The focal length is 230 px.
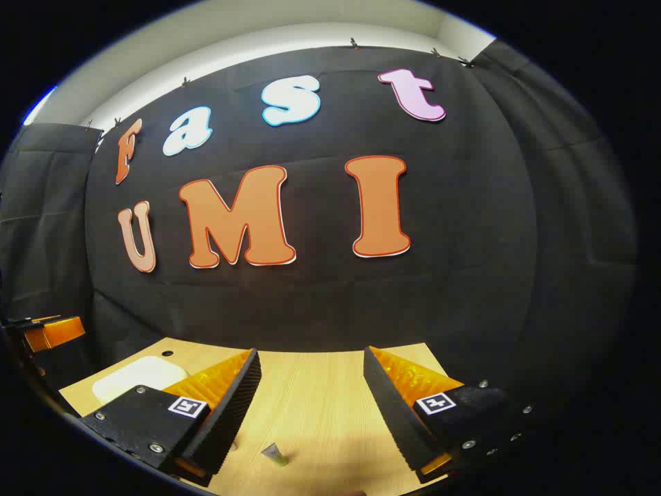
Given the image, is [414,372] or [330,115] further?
[330,115]

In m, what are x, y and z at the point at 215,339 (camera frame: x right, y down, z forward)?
(-0.423, 0.394, 0.688)

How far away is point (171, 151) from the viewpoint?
1.805 feet

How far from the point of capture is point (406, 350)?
0.632 meters

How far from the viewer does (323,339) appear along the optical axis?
2.151ft

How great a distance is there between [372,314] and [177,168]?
81.6 cm

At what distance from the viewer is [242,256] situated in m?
0.600

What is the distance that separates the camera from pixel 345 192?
1.824ft

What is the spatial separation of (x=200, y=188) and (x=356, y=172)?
1.485 ft

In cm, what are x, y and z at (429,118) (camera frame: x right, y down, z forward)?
(30.6, -43.2, 50.5)

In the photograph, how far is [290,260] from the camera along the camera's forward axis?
595 millimetres

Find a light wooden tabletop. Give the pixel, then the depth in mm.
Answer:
(319, 406), 411 mm

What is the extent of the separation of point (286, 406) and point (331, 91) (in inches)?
38.50

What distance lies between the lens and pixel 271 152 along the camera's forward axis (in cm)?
54.0

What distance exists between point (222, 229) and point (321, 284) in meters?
0.334

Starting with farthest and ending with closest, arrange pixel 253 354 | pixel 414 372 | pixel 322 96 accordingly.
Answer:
1. pixel 322 96
2. pixel 253 354
3. pixel 414 372

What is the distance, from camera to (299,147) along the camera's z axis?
0.536 meters

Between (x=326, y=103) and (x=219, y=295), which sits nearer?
(x=326, y=103)
